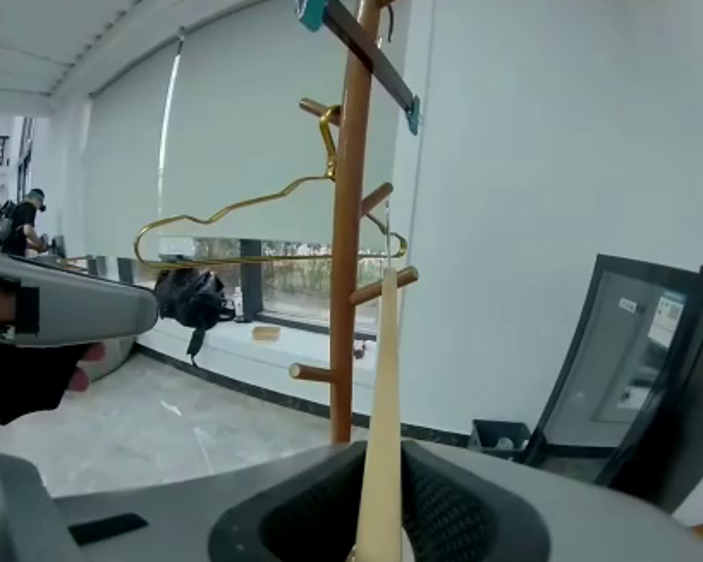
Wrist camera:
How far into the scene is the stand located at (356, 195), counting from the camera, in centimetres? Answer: Maybe 29.7 centimetres.
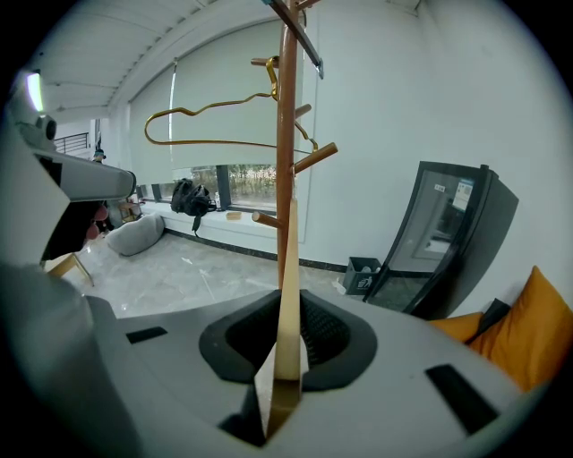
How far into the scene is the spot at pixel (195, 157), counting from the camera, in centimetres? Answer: Maybe 132.6 centimetres.
